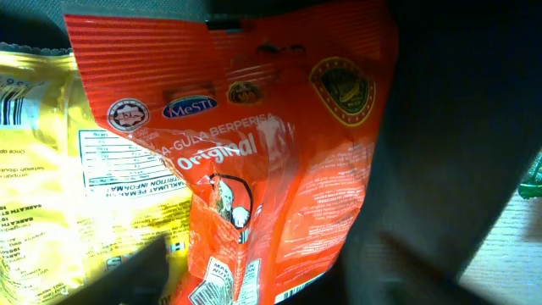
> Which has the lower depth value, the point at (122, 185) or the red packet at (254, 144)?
The red packet at (254, 144).
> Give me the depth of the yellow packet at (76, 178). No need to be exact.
10 centimetres.
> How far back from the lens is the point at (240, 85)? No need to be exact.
9 centimetres.
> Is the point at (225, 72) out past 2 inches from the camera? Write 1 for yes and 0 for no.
1
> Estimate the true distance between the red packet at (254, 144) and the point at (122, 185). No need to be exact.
6 centimetres.
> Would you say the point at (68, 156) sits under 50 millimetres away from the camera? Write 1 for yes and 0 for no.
0
